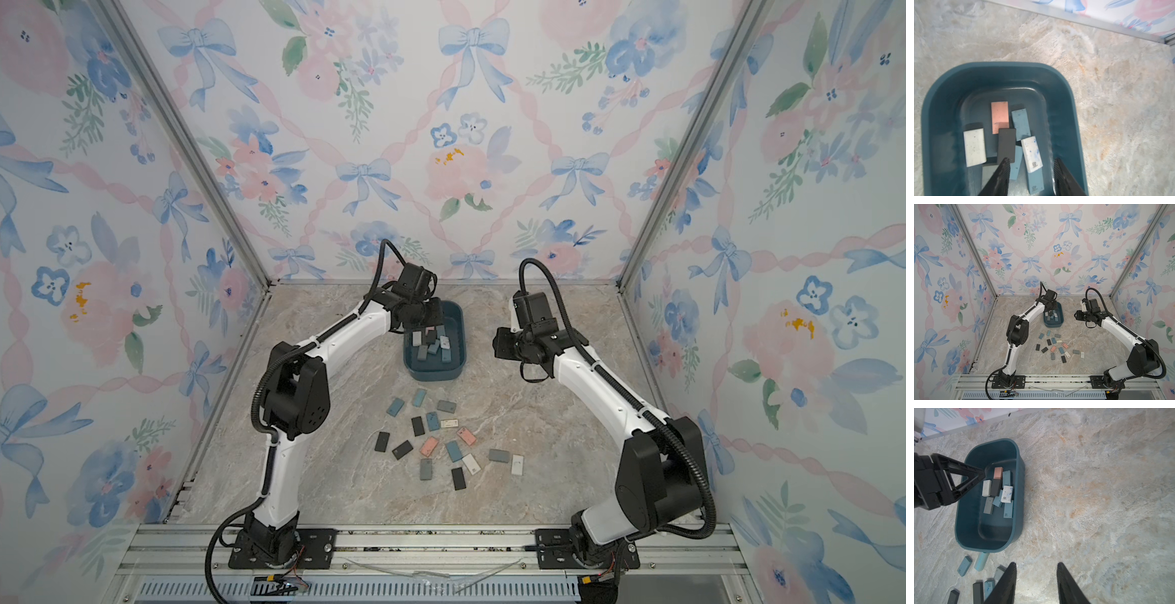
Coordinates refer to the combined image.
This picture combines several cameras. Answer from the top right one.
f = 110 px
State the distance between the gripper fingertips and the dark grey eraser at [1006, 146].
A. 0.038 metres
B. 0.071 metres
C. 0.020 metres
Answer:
B
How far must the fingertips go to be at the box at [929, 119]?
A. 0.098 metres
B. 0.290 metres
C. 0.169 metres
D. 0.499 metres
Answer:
A
